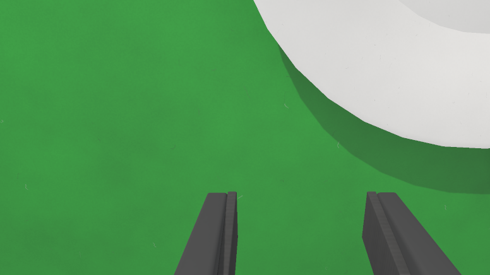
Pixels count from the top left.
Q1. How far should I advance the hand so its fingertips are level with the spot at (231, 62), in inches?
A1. 4.3 in more.

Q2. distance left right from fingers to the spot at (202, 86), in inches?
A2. 1.5 in to the left or so.

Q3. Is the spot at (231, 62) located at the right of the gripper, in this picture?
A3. nope

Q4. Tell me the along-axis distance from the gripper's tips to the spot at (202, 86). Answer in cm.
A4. The spot at (202, 86): 10.8 cm.

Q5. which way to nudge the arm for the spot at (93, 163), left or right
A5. Left, as far as I can tell.

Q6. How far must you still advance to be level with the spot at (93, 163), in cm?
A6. 10.8 cm in the pointing direction.

